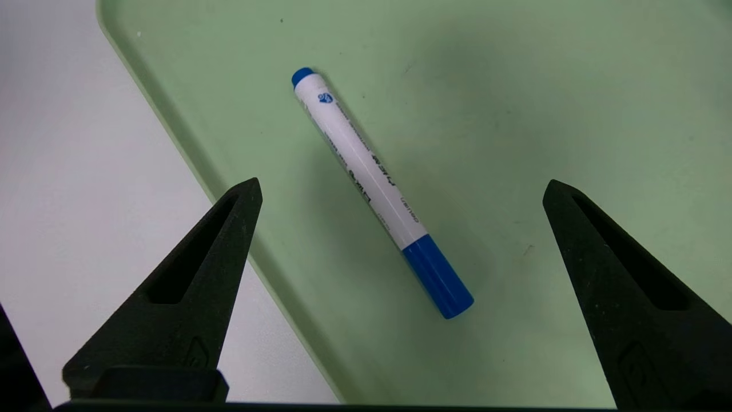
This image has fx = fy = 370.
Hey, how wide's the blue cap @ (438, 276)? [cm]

roughly 1.5 centimetres

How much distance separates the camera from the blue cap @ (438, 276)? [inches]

roughly 6.7 inches

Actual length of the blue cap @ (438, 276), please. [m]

roughly 0.038 metres

